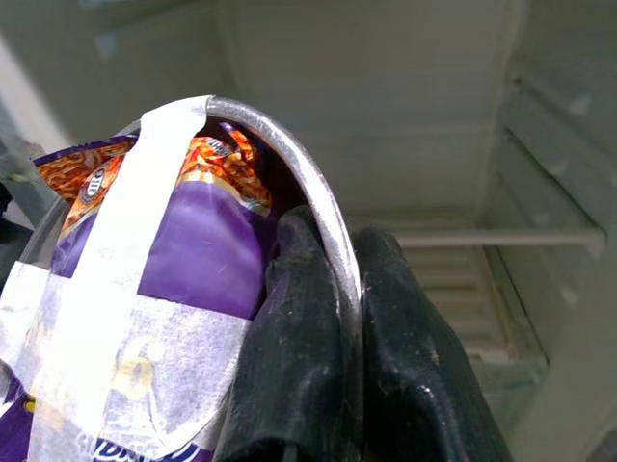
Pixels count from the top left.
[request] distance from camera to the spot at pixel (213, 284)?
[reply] 3.7 inches.
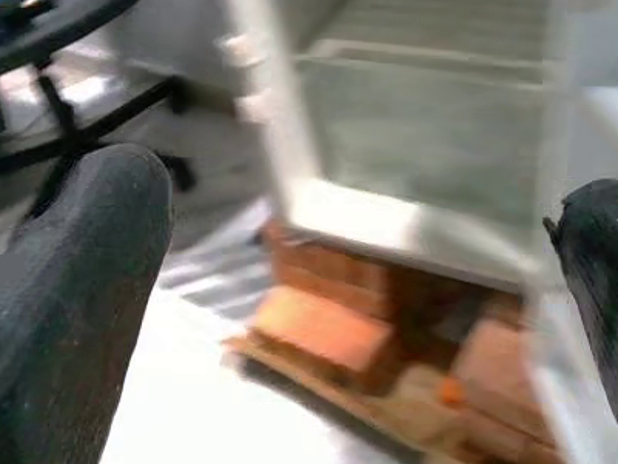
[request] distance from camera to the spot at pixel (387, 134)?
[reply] 30.8 inches.
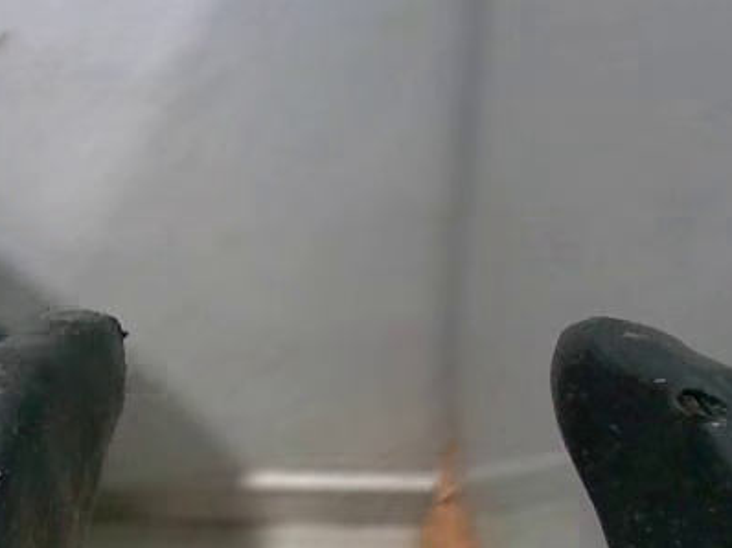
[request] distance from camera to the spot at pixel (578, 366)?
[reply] 3.8 inches.
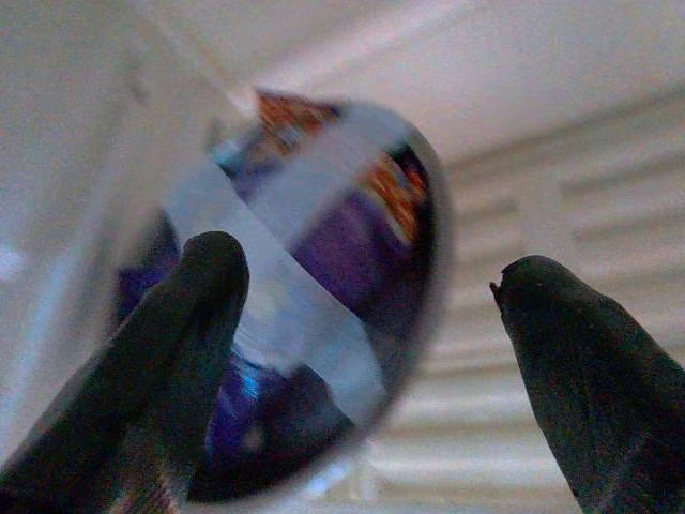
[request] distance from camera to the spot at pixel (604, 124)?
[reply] 9.8 inches.
